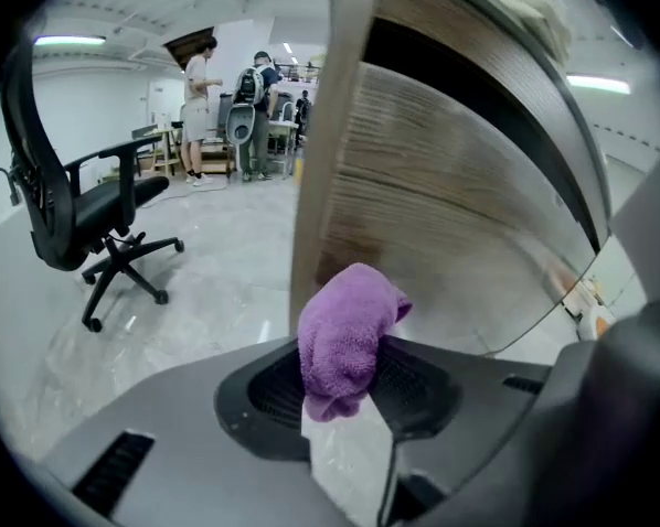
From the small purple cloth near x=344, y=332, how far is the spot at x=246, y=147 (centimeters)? That's roughly 234.6 centimeters.
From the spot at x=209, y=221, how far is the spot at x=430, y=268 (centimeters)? That's roughly 144.3 centimeters.
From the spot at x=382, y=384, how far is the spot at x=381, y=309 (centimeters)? That's roughly 4.2 centimeters.
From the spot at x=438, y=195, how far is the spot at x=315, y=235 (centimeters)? That's roughly 9.0 centimeters.
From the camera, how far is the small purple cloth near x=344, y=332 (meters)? It's about 0.072 meters away.
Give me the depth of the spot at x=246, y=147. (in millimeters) I'd say 1632 millimeters.
